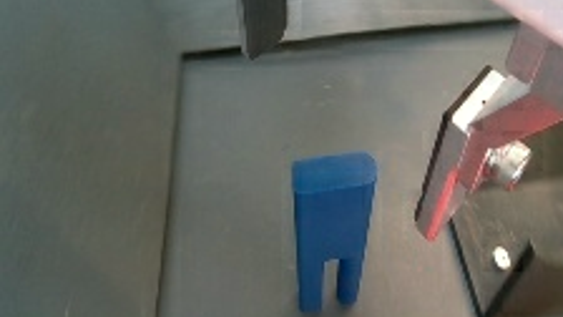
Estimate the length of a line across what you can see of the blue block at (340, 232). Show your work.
Real span ≈ 3.6 cm
Edges: (297, 232), (365, 232)
Apparent span = 365 - 297 = 68 px
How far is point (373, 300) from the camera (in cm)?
26.2
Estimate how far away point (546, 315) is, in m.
0.250
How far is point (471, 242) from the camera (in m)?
0.274
